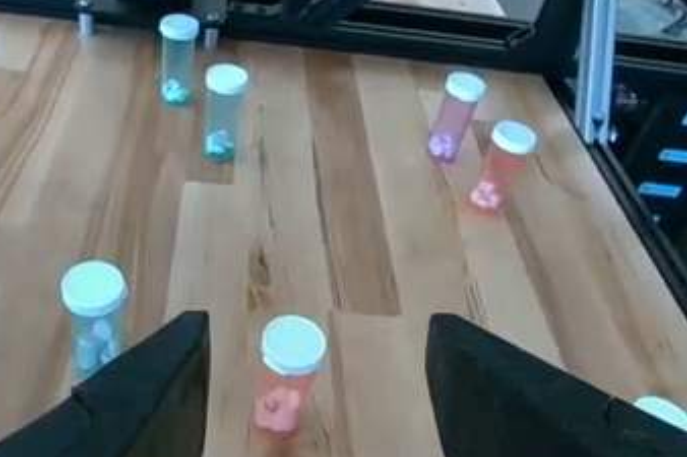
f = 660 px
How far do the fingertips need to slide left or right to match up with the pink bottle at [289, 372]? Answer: left 3mm
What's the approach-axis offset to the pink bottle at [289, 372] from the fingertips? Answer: 136mm
